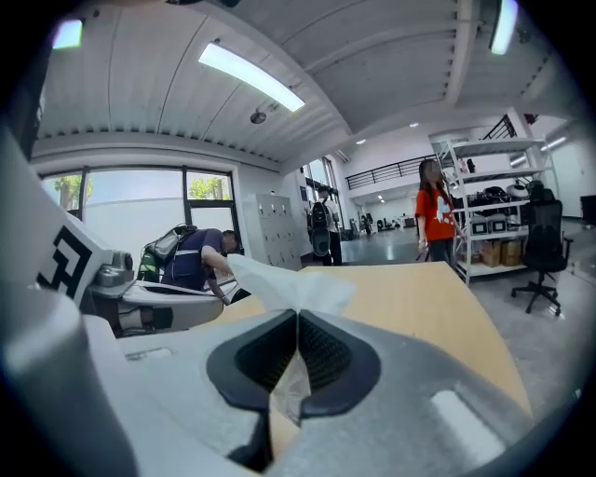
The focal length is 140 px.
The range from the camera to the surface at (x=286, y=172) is 10.2 ft.
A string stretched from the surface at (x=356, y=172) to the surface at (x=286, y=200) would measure 11.1 ft.
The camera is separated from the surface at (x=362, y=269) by 2.8 ft.
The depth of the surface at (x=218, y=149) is 6.3 ft.
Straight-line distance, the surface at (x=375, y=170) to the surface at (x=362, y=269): 15.4 ft.
